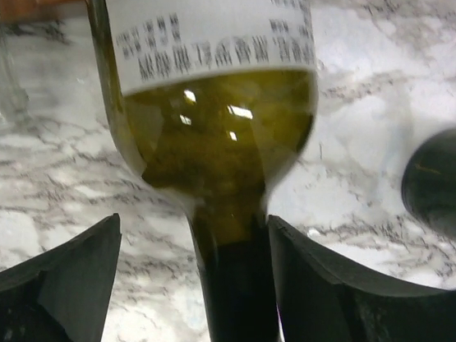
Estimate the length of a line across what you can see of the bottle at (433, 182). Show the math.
Physical size: about 6.0 cm
Endpoints: (433, 136), (433, 228)
Apparent size = 228 - 136 = 92 px
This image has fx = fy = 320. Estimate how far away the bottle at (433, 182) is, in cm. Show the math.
Depth = focal length * physical size / apparent size = 320 * 6.0 / 92 = 20.9 cm
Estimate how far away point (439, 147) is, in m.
0.203
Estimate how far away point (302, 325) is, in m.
0.096
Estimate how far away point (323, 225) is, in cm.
22.3
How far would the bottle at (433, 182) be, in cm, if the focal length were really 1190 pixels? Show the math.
Depth = focal length * physical size / apparent size = 1190 * 6.0 / 92 = 77.6 cm
